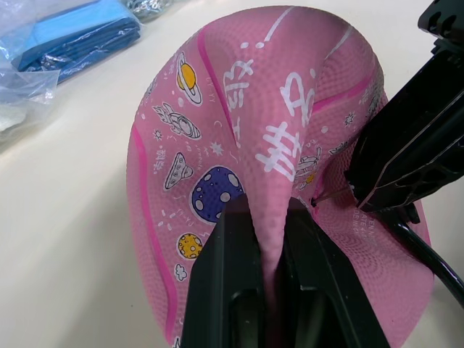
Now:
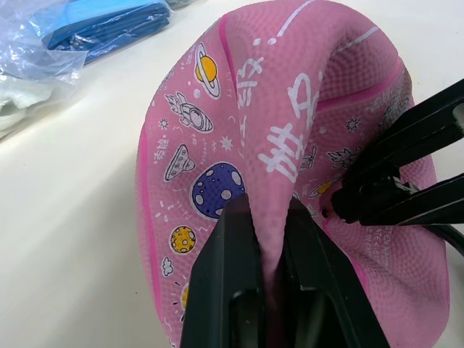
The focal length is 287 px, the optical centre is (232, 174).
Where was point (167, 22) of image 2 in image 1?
[138, 36]
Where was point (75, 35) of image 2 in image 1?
[46, 55]
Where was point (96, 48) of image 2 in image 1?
[69, 67]
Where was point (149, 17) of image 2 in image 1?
[120, 32]
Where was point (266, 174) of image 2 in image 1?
moved
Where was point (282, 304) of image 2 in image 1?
on the gripper
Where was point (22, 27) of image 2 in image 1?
out of view
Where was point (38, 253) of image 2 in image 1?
[28, 278]
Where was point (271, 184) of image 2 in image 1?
moved
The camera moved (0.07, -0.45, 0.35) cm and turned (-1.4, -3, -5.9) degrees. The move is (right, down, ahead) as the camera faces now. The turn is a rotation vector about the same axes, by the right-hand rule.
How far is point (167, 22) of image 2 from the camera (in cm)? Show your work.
Match in image 1: (138, 36)
Lens distortion: small
Corrected for the turn = (138, 36) rotated by (1.4, 3, 5.9) degrees = (168, 21)
Parallax in x = 168 - 167 = 1 px, too small to triangulate
Depth ≈ 43.6 cm
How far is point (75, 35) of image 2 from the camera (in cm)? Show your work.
Match in image 1: (46, 55)
Lens distortion: small
Corrected for the turn = (46, 55) rotated by (1.4, 3, 5.9) degrees = (78, 33)
Parallax in x = 78 - 75 = 3 px, too small to triangulate
Depth ≈ 38.1 cm
